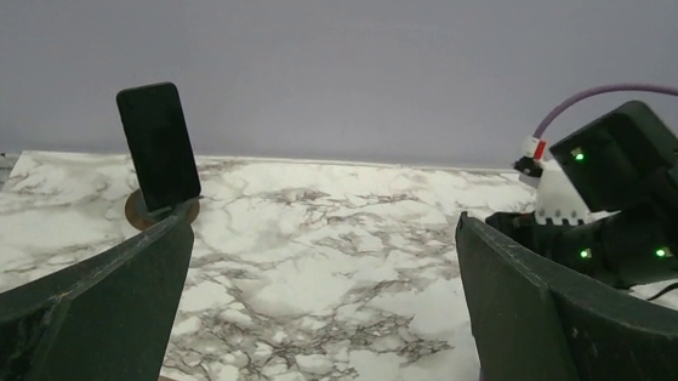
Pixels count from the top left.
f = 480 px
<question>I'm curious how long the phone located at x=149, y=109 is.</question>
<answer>close to 5.8 inches</answer>
